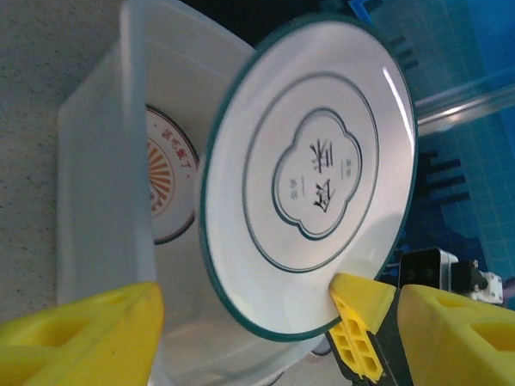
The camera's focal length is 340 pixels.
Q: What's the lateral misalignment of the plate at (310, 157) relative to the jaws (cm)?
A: 1.7 centimetres to the right
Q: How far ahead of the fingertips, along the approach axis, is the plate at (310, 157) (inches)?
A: About 4.2 inches
